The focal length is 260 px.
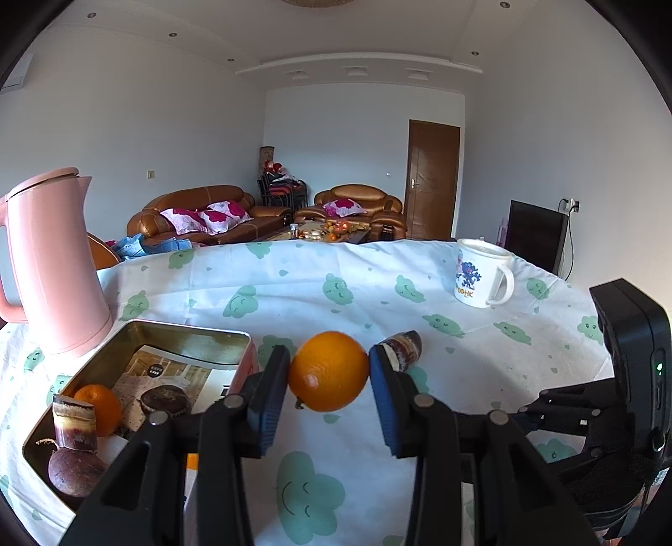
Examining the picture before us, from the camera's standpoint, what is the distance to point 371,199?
144.06 inches

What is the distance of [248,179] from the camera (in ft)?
12.85

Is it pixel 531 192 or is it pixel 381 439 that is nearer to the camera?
pixel 381 439

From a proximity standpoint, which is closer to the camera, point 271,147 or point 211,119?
point 211,119

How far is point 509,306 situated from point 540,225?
1422 mm

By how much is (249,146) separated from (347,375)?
455.9cm

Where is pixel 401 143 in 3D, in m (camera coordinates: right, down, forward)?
(1.196, -2.374, 3.628)

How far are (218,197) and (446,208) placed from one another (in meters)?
3.53

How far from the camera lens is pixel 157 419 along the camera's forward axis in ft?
0.20

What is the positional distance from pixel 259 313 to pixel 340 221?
2148mm

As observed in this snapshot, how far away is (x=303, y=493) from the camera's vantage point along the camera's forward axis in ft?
0.41

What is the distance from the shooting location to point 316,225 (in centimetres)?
239.1

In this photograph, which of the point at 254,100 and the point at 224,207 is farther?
the point at 254,100

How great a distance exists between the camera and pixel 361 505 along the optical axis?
118 millimetres

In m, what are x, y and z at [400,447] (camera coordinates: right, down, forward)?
(0.022, 0.048, 0.064)

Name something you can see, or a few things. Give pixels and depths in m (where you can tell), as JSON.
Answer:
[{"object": "pink kettle", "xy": [55, 261]}, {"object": "open rectangular pink tin", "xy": [184, 331], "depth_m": 0.216}, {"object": "dark purplish round fruit", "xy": [75, 470]}]

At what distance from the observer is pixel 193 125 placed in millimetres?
2479

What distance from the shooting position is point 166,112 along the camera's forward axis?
78.23 inches
